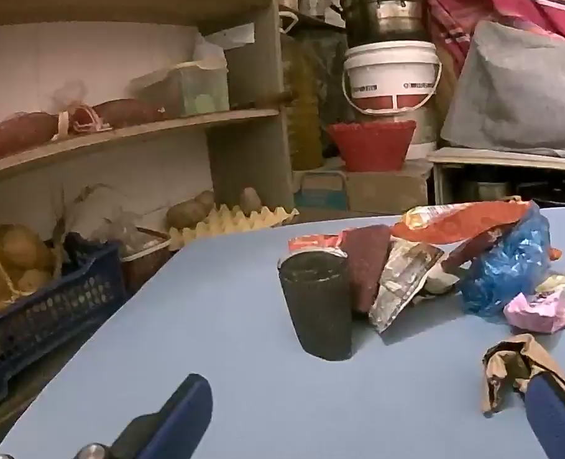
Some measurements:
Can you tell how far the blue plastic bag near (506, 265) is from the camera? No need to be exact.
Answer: 11 inches
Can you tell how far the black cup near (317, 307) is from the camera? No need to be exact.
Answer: 11 inches
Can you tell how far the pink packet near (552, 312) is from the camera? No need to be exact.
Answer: 9 inches
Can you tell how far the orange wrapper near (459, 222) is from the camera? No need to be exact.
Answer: 11 inches
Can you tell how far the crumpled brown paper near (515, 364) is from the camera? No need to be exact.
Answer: 8 inches
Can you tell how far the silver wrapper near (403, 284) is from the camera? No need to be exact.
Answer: 12 inches
